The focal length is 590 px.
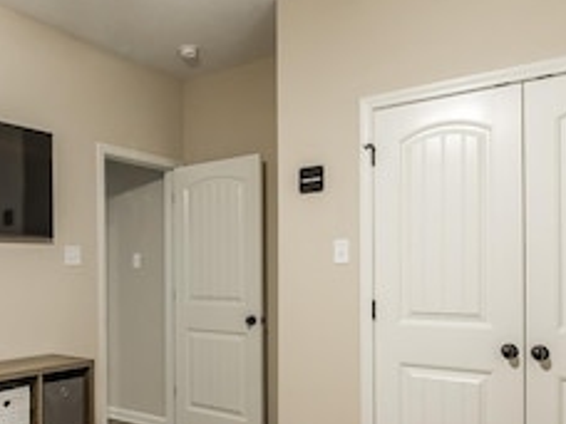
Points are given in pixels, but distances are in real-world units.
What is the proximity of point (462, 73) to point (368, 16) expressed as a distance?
1.82ft

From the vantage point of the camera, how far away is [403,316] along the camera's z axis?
2.93 meters

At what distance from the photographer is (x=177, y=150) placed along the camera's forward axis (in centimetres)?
447

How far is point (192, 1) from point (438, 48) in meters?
1.29

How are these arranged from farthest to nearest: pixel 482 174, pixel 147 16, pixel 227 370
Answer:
pixel 227 370, pixel 147 16, pixel 482 174

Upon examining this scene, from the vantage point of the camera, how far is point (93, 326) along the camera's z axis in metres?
3.57

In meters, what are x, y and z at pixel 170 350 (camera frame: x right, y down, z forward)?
(-0.89, 1.07, 4.32)

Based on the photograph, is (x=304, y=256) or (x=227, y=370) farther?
(x=227, y=370)

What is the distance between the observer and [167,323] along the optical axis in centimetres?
435

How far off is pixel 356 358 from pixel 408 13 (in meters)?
1.65

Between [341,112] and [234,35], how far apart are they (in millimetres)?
1101

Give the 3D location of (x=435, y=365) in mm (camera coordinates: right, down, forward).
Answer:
(649, 721, 2845)

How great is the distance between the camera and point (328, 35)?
10.6 ft

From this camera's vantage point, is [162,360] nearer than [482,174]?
No

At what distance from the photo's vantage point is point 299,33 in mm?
3302

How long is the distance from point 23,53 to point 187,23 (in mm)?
979

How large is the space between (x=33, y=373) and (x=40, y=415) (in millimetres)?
235

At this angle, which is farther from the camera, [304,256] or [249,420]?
[249,420]

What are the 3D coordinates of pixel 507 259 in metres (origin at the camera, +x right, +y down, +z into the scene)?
(0.89, 0.22, 2.76)

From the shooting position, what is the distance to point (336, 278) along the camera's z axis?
3079 mm

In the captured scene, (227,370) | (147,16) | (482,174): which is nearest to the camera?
(482,174)

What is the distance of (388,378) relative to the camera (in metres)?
2.93

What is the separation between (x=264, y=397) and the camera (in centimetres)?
398
